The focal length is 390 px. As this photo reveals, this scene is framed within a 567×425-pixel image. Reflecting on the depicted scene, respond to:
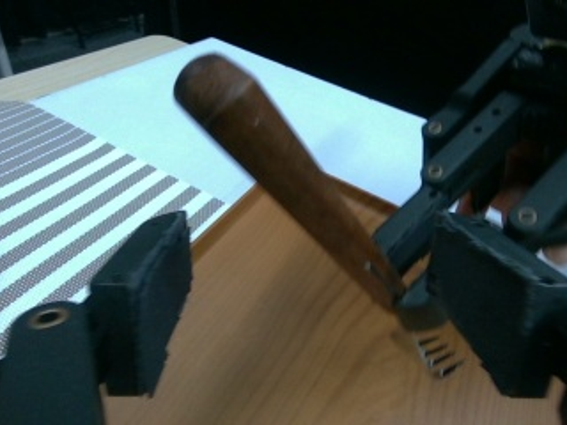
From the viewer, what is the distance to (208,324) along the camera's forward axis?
22.0 cm

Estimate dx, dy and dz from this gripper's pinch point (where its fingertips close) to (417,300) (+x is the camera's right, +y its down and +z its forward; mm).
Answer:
(35, 21, 10)

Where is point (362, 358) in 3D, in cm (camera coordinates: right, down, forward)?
(4.5, 8.5, 22.3)

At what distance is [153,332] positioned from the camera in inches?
2.99

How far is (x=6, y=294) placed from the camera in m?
0.21

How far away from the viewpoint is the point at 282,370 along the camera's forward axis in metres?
0.21

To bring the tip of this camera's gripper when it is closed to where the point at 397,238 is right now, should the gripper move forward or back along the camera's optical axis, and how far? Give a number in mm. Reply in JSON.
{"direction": "forward", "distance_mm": 22}

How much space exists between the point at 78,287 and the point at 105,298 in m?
0.18

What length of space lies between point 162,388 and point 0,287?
0.377ft

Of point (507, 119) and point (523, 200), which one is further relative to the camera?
point (507, 119)

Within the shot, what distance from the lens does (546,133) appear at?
15.6 cm

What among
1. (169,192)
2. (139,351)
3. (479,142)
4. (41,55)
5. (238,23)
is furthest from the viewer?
(41,55)

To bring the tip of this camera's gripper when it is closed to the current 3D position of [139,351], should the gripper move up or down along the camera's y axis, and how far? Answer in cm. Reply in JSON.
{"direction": "down", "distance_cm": 1.8}

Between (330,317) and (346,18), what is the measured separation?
3.341 feet

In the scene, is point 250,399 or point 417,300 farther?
point 250,399

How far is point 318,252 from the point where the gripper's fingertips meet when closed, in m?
0.17

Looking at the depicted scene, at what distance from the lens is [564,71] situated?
0.14 m

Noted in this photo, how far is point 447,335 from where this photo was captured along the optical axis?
24.5cm

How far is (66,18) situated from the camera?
6.808ft

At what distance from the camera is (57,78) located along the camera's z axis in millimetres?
437

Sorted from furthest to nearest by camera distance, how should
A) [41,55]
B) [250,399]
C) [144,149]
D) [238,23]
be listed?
[41,55] → [238,23] → [144,149] → [250,399]

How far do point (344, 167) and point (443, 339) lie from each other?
0.18 meters

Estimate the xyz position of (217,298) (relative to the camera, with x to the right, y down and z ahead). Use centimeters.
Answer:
(-4.1, 5.2, 23.4)

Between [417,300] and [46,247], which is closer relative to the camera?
[417,300]

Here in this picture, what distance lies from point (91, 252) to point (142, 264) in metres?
0.20

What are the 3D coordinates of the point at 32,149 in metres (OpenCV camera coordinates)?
(-0.207, -0.052, 0.312)

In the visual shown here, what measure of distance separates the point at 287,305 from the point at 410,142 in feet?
0.89
